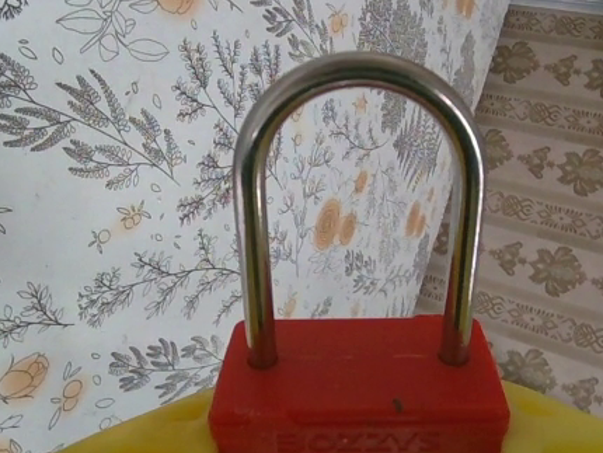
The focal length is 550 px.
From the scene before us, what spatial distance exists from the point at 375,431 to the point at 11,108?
0.157 m

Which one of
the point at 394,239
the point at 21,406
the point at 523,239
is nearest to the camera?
the point at 21,406

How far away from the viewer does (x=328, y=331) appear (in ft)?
0.280

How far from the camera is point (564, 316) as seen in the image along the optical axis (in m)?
0.684

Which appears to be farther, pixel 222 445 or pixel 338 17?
pixel 338 17

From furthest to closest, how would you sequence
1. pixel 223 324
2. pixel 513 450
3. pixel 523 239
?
pixel 523 239, pixel 223 324, pixel 513 450

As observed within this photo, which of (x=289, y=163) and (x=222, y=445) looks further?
(x=289, y=163)

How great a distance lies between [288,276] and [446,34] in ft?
1.029

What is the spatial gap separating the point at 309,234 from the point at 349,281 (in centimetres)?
11.0

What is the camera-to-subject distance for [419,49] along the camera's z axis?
0.475 meters

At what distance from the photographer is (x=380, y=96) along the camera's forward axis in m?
0.426

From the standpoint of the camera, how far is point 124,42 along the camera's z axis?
20.4cm

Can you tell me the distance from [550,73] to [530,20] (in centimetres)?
9.3

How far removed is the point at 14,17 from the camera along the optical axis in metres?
0.169

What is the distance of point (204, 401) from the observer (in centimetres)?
8.7

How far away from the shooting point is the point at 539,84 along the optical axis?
0.755 metres

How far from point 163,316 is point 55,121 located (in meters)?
0.112

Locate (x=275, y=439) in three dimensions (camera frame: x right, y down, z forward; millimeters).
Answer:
(-3, 28, 72)

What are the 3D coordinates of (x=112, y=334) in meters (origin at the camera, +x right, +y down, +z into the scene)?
(-0.080, 0.046, 0.242)

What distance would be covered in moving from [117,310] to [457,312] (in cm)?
19.3

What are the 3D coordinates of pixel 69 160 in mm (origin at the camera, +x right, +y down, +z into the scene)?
(-81, -23, 199)

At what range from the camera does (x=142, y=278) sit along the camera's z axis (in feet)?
0.816
